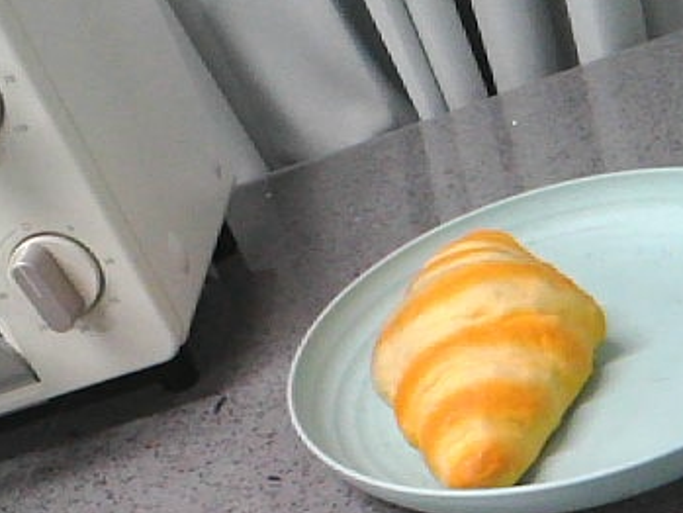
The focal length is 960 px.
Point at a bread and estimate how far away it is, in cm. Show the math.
Pixel: (486, 353)
Opposite edges: (417, 447), (551, 265)
Size in the image = √((551 − 417)² + (447 − 265)²) = 226 px
Physical size ≈ 7.6 cm
Distance from the camera = focal length × physical size ÷ size in the image = 960 × 7.6 ÷ 226 = 32.3 cm
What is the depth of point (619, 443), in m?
0.30
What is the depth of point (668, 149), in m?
0.47
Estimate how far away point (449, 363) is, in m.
0.31
